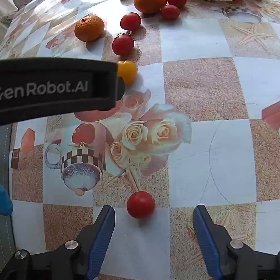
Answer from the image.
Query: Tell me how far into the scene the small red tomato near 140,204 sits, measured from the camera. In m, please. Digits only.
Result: 0.118
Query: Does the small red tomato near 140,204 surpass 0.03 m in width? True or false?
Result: false
